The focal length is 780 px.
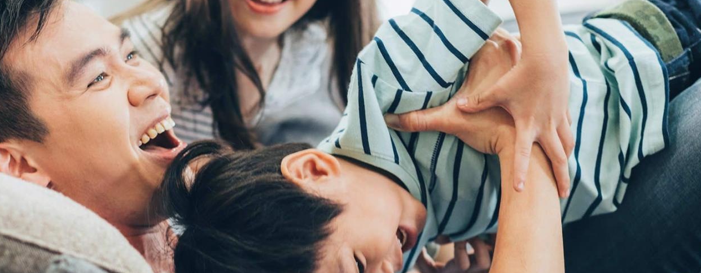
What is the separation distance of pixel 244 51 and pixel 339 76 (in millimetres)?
214

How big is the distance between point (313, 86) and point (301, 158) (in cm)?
78

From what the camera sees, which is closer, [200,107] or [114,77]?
[114,77]

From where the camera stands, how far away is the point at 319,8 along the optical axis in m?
1.66

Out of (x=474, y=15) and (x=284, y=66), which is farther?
(x=284, y=66)

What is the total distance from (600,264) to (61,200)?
73 cm

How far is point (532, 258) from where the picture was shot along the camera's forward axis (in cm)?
89

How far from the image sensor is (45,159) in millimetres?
999

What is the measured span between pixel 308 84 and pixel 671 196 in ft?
2.93

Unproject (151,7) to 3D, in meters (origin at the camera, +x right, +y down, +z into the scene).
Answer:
(-0.41, -0.27, 1.59)

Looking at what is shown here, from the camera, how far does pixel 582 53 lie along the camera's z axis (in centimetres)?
109

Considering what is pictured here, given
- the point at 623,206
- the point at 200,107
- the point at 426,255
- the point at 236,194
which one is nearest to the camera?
the point at 236,194

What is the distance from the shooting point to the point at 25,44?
980mm

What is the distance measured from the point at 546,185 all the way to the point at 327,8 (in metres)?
0.83

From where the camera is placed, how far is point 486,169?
1045 millimetres

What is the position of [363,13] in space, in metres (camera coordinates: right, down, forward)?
(0.03, -0.25, 1.59)

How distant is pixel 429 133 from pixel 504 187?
0.12m

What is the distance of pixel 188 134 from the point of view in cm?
153

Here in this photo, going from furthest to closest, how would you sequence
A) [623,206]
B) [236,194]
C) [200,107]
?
[200,107] > [623,206] > [236,194]

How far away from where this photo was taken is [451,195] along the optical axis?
1.04 metres

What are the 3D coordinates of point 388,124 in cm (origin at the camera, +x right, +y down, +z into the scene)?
(5, -2, 103)

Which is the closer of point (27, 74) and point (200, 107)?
point (27, 74)

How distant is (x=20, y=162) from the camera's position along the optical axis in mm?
996
